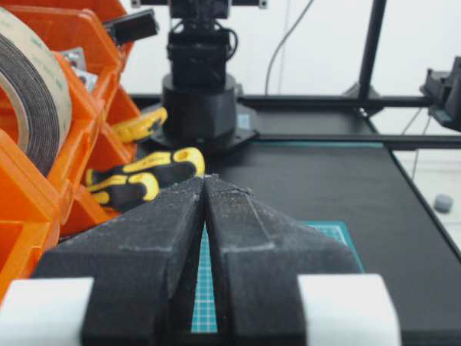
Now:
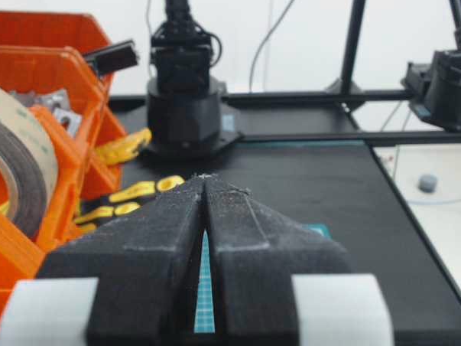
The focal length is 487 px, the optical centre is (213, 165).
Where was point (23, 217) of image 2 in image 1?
[34, 156]
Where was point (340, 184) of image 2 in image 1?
[359, 184]
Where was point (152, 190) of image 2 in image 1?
[168, 161]
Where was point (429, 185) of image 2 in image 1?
[444, 205]
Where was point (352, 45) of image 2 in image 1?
[371, 49]
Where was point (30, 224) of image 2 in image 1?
[41, 163]
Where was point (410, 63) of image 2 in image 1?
[429, 70]
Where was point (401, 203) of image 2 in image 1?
[422, 203]
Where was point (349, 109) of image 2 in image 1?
[367, 114]
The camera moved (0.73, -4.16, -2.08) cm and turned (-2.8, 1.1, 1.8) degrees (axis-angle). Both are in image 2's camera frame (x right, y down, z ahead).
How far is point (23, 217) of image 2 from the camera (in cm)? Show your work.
Match in image 1: (34, 156)
Lens distortion: small
Without the rotation = (34, 156) rotated by (2.8, -1.1, -1.8) degrees = (22, 138)
Shift in y = 138 - 217 = -79 px
Pixels from centre = 138 - 165 = -27 px
Depth = (focal length * move down - pixels from centre * move ahead) / shift = (487 * (-4.16) - (-27) * (-2.08)) / (-79) = (-2025.92 - 56.16) / (-79) = -2082.08 / (-79) = 26.4 cm
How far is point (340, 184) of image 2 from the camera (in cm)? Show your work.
Match in image 1: (359, 184)
Lens distortion: small
Without the rotation = (359, 184) rotated by (2.8, -1.1, -1.8) degrees = (349, 156)
Shift in y = 156 - 184 = -28 px
Pixels from centre = 156 - 165 = -9 px
Depth = (focal length * move down - pixels from centre * move ahead) / shift = (487 * (-4.16) - (-9) * (-2.08)) / (-28) = (-2025.92 - 18.72) / (-28) = -2044.64 / (-28) = 73.0 cm
